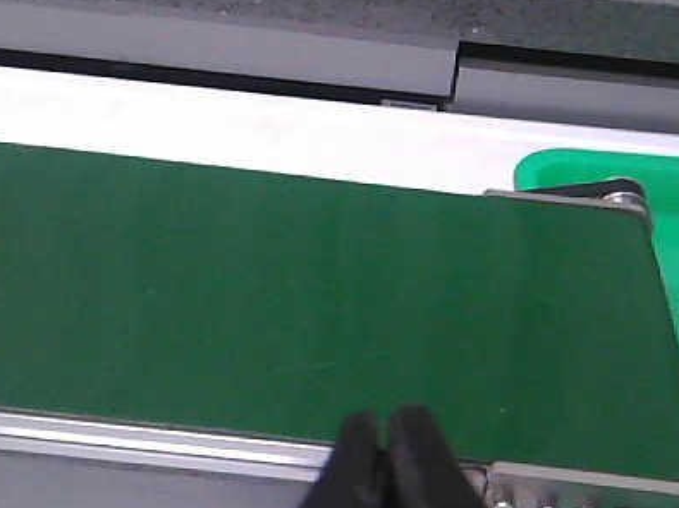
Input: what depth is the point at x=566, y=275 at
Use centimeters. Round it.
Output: Depth: 35 cm.
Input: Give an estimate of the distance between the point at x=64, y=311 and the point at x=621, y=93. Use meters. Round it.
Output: That's roughly 0.40 m.
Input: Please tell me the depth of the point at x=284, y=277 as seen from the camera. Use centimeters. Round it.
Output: 35 cm, roughly.
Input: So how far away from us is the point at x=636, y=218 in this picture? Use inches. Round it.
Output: Around 15 in.
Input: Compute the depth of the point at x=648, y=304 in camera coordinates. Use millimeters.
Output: It's about 342 mm away.
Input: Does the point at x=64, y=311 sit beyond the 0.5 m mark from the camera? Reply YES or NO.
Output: NO
